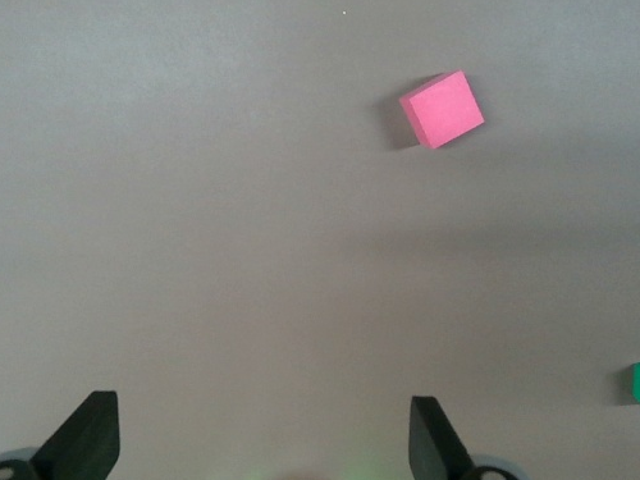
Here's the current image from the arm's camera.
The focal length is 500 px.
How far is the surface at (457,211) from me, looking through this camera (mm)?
604 millimeters
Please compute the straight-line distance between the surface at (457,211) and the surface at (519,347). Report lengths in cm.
20.3 centimeters
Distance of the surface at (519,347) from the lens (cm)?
65.6 centimeters
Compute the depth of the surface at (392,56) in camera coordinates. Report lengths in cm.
55.4 centimeters
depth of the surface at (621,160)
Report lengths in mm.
589 millimeters
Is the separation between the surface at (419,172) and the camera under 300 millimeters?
no
